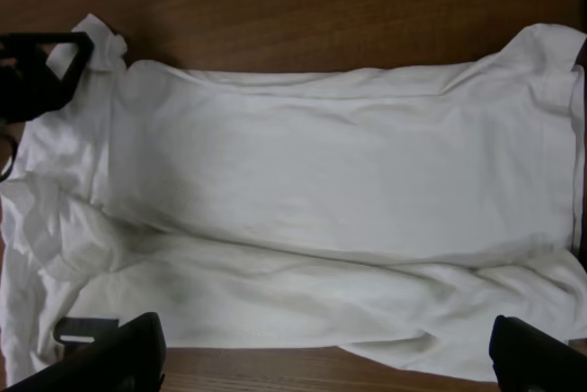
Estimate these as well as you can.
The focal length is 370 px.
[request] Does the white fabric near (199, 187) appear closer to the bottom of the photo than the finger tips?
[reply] No.
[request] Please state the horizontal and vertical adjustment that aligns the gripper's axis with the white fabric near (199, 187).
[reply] Move 14.8 centimetres left and 8.1 centimetres down.
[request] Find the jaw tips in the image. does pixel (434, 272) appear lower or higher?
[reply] In the image, pixel (434, 272) appears higher than the jaw tips.
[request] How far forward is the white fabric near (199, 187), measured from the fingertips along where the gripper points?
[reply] Estimated 28.8 centimetres.
